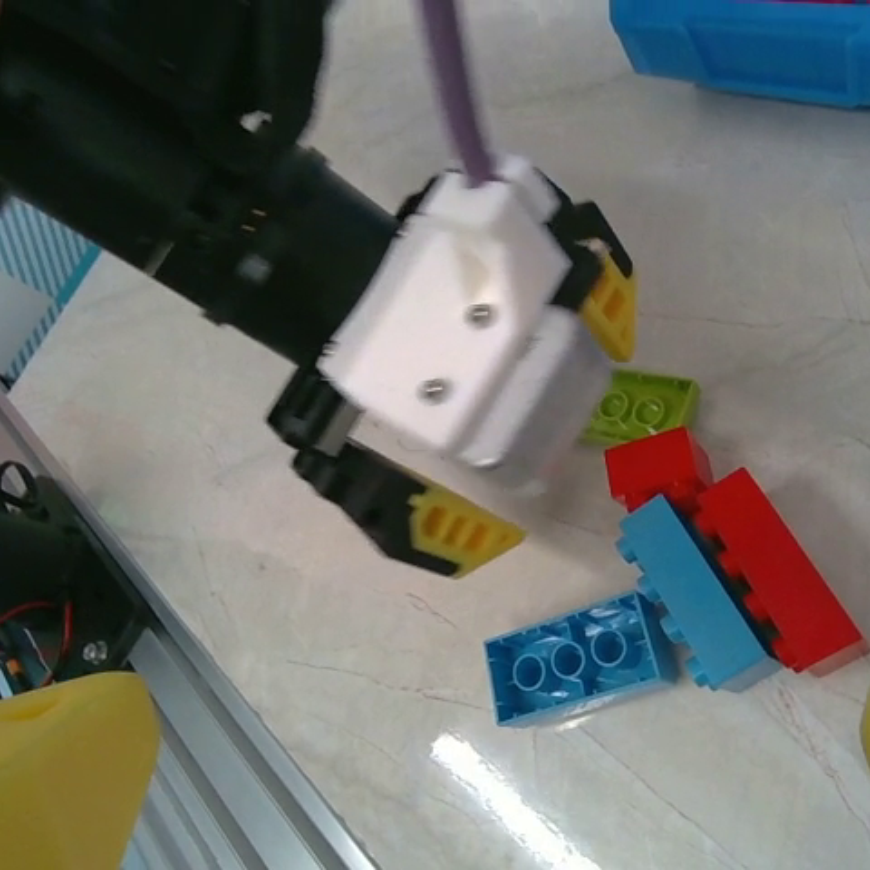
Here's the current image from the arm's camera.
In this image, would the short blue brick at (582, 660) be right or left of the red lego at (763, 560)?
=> left
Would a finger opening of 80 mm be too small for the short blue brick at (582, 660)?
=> No
